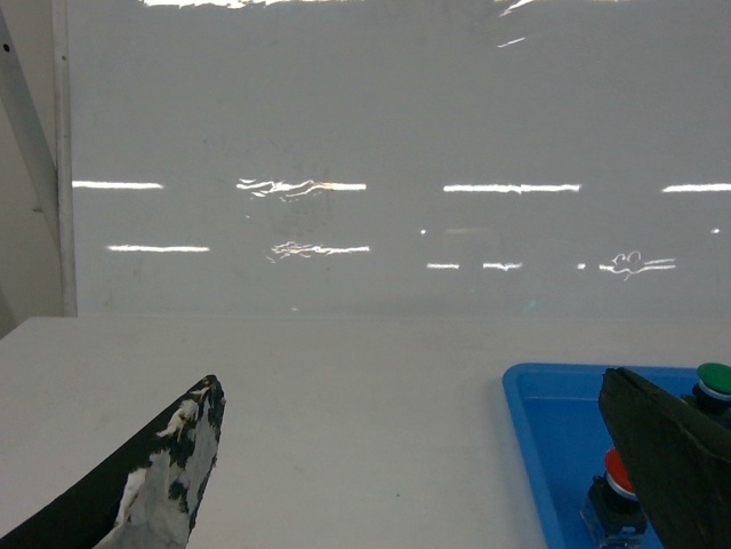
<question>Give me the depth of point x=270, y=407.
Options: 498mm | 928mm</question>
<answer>498mm</answer>
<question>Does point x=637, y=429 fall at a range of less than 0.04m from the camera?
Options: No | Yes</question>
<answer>No</answer>
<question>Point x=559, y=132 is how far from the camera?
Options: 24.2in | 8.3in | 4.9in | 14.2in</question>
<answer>24.2in</answer>
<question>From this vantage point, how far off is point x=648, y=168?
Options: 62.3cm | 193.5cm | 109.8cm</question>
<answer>62.3cm</answer>
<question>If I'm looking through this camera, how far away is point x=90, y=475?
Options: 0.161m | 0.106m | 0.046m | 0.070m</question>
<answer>0.070m</answer>
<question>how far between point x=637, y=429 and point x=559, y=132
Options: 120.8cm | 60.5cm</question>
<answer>60.5cm</answer>
